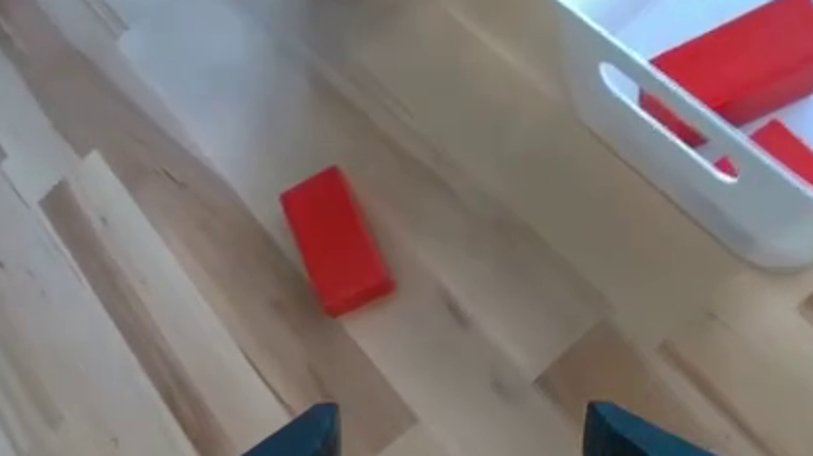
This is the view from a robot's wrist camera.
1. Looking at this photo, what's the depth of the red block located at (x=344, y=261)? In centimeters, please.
27.2 centimeters
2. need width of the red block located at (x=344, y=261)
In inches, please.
1.2 inches
